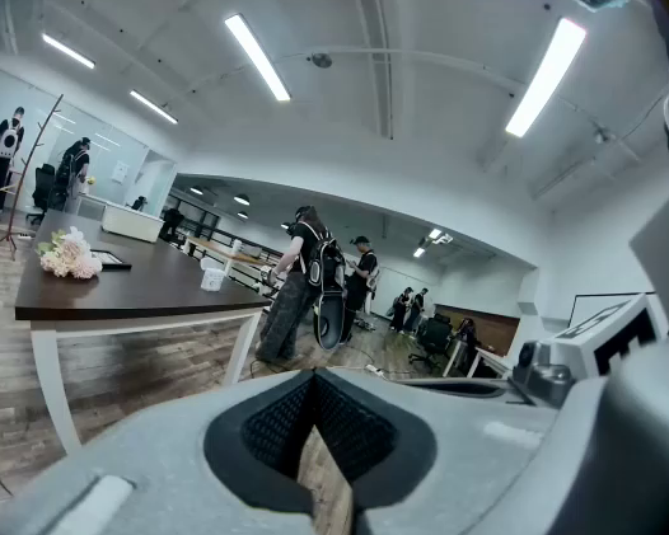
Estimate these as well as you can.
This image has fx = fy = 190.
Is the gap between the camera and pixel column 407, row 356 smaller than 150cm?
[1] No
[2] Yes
1
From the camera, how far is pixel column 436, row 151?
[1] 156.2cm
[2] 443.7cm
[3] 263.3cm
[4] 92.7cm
3
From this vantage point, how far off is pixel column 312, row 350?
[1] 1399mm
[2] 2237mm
2
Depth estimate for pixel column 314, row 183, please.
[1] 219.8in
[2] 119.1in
2
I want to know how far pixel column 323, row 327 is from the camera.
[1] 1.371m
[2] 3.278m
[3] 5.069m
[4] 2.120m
1
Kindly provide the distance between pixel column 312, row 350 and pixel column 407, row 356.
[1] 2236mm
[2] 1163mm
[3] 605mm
1
